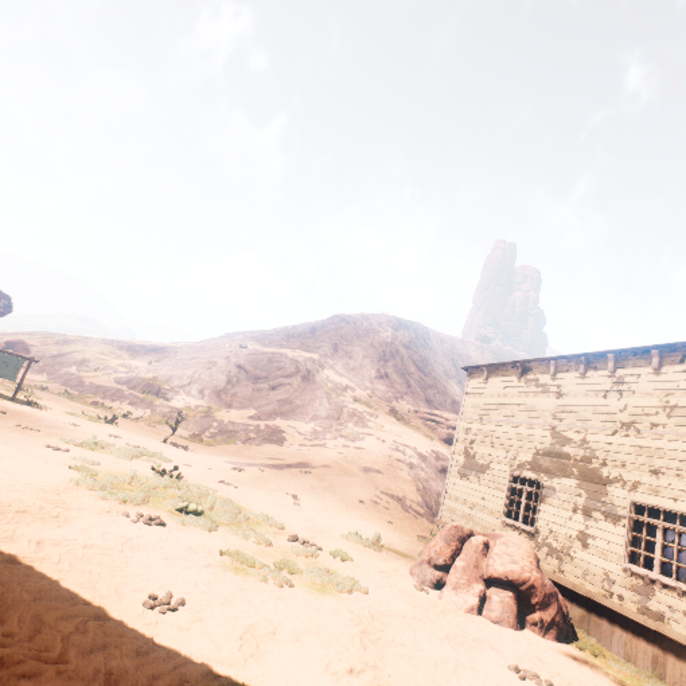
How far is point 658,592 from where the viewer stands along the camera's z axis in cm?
982

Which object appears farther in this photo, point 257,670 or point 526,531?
point 526,531

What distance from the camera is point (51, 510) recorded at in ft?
24.1

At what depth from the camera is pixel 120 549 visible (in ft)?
22.5

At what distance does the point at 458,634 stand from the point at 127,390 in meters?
35.4

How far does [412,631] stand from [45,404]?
77.5 feet

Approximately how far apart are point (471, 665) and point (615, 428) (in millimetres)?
7503

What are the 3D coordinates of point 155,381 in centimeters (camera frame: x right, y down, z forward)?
(-1825, 360, 4067)

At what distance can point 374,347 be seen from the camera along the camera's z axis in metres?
58.2

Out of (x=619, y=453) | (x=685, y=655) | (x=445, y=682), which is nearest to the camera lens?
(x=445, y=682)

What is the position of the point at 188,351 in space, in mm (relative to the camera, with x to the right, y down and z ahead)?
(-21185, 1044, 57545)

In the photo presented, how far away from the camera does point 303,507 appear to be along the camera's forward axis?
654 inches

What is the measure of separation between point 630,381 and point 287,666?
10.9 m

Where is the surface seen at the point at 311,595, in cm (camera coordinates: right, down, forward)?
(-59, 444, 780)

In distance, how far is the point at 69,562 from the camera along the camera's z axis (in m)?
5.71

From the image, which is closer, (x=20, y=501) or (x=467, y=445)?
(x=20, y=501)

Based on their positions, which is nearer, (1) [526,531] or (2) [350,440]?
(1) [526,531]

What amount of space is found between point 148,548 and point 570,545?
1048 cm

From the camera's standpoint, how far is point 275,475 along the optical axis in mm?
21183

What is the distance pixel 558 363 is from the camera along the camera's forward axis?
14264 mm

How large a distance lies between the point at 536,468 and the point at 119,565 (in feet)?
38.8

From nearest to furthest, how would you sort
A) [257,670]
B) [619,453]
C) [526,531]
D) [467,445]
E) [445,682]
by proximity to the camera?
[257,670], [445,682], [619,453], [526,531], [467,445]

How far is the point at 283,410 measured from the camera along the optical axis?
123 ft
